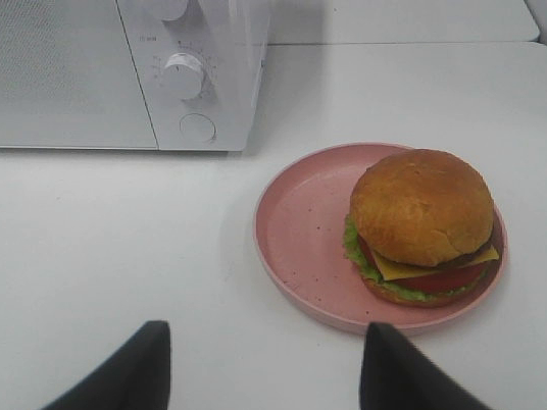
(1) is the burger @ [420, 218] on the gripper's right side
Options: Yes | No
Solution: Yes
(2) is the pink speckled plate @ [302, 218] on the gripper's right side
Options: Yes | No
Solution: Yes
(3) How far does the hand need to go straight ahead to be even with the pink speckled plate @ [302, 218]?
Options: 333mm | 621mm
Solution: 333mm
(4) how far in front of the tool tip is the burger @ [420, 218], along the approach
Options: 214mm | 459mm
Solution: 214mm
